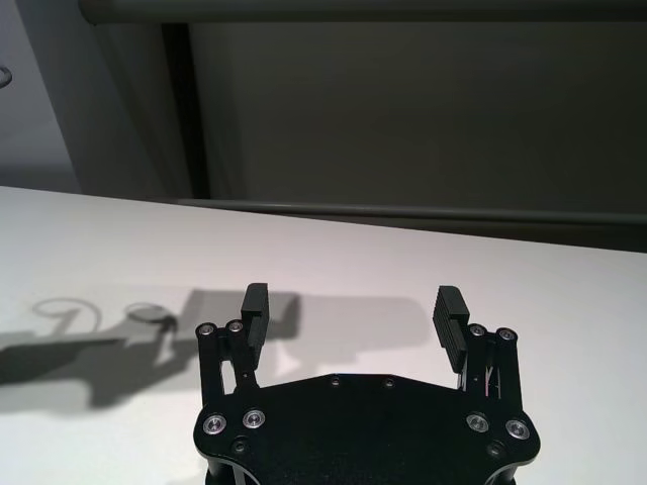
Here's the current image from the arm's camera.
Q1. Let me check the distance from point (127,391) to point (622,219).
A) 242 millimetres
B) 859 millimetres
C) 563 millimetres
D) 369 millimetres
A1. B

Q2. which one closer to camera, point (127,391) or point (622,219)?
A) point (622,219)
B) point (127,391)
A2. B

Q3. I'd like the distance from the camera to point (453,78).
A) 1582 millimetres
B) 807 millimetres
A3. B

